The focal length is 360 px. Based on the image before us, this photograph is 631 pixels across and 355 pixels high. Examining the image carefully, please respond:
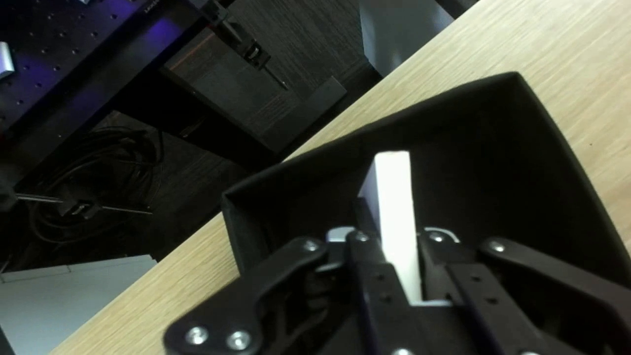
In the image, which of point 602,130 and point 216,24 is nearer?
point 602,130

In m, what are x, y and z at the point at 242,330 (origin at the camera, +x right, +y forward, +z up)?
(-0.017, 0.086, -0.036)

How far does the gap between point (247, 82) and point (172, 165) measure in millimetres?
344

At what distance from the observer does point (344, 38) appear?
1.052m

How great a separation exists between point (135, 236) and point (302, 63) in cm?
72.3

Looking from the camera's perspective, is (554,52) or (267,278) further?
(554,52)

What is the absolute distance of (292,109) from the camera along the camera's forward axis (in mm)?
1062

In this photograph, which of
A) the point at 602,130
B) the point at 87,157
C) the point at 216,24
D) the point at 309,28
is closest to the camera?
the point at 602,130

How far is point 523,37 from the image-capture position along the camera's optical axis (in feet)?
0.758

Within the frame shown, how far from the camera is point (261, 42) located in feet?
3.628

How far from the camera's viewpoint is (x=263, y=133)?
3.404 ft

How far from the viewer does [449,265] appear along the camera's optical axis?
0.339ft

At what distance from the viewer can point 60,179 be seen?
0.398 m

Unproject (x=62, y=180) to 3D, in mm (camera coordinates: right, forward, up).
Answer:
(-280, 400, -2)

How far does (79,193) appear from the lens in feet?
1.352

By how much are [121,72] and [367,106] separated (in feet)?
0.835

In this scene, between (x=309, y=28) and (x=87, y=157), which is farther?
(x=309, y=28)

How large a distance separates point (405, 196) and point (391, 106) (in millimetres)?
120

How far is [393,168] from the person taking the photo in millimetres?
141

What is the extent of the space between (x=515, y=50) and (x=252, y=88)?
3.093 ft

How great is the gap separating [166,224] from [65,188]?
0.720 m

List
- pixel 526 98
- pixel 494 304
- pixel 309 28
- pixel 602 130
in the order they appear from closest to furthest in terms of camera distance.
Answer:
pixel 494 304 → pixel 526 98 → pixel 602 130 → pixel 309 28

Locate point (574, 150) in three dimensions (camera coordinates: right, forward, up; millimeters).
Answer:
(156, 218, 17)
